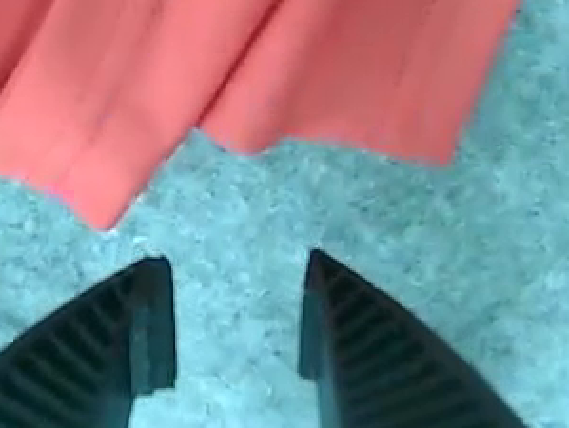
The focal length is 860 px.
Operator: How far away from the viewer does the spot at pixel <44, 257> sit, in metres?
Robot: 0.191 metres
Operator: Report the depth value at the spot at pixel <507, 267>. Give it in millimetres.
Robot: 205 millimetres
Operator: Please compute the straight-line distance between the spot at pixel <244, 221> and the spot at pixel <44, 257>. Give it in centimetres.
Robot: 4.6 centimetres
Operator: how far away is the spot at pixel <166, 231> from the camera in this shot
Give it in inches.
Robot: 7.5 inches
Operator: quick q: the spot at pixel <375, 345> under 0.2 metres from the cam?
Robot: Yes
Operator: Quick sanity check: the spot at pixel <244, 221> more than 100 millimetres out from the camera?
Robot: Yes
